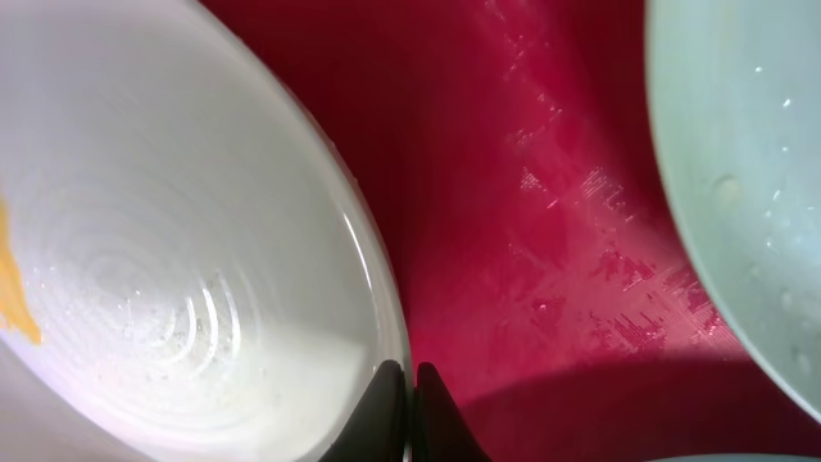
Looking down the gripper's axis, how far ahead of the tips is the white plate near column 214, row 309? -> 0.029m along the approach axis.
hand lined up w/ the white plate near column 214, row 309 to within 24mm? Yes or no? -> no
